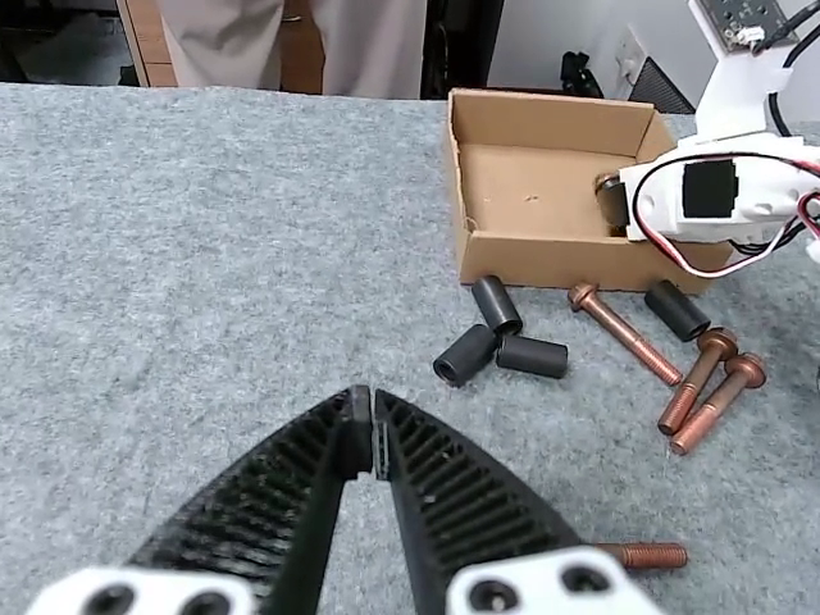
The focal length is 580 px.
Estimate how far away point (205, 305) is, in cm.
32.6
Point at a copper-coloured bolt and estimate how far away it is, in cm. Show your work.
Pixel: (584, 297)
Endpoints: (575, 287), (669, 385)
Apparent size = sqrt((669 - 575)^2 + (385 - 287)^2) = 136 px
Actual size ≈ 6.9 cm
Distance from the camera = focal length * actual size / apparent size = 580 * 6.9 / 136 = 29.4 cm
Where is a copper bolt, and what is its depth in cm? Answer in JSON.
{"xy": [745, 370], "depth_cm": 28.9}
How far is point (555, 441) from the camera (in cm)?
27.5
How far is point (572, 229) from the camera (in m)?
0.367
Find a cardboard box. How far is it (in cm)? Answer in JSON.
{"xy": [528, 154], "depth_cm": 41.8}
